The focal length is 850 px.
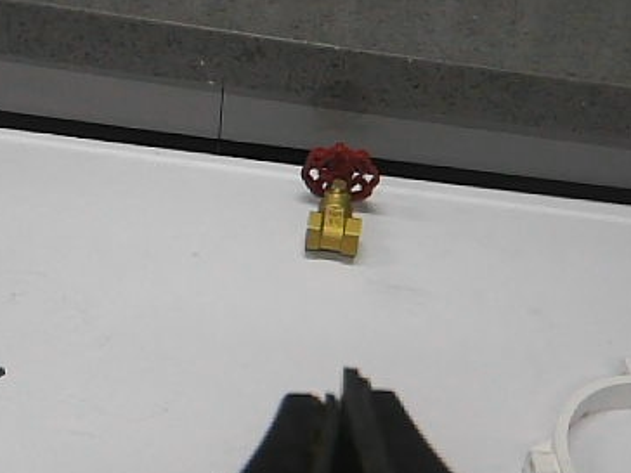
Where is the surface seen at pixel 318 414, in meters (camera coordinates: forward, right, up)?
(0.118, 0.000, -0.025)

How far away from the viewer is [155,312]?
1.574 ft

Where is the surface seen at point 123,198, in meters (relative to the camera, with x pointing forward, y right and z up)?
(0.562, -0.126, 0.025)

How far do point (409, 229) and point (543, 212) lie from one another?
0.106 m

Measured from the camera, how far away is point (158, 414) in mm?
421

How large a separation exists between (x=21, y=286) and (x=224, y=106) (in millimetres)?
195

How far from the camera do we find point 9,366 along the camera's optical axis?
43.5 centimetres

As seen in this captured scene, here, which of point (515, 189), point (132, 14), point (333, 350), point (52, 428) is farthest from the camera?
point (515, 189)

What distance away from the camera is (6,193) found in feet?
1.809

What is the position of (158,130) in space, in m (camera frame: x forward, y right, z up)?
(0.617, -0.113, 0.076)

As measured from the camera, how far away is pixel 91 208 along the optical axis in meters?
0.549

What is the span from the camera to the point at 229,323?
48.1 centimetres

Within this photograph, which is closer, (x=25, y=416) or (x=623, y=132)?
(x=25, y=416)

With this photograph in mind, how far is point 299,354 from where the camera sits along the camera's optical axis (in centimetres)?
46.7

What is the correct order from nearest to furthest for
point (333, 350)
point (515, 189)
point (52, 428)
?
point (52, 428)
point (333, 350)
point (515, 189)

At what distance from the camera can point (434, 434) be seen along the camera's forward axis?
0.433 meters

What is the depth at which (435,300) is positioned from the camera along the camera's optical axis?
0.517 metres

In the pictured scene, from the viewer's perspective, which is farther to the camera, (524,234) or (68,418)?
(524,234)

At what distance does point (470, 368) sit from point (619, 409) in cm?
8.3

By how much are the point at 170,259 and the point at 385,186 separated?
0.173 meters

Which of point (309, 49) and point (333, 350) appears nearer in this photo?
point (333, 350)

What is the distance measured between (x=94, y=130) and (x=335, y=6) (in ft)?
0.640

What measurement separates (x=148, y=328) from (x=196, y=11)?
231mm
